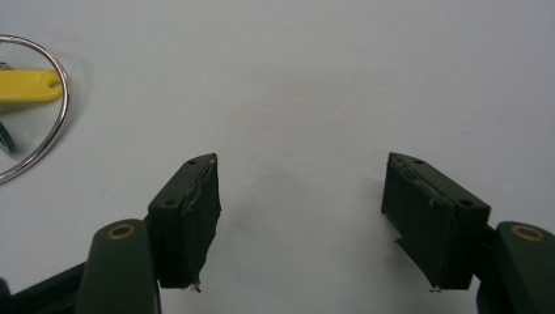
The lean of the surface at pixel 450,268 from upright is 46°.
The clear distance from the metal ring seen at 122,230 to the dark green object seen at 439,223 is 79 millimeters.
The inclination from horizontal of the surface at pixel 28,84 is 16°.
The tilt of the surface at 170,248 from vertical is 53°.
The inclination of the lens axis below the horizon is 63°.
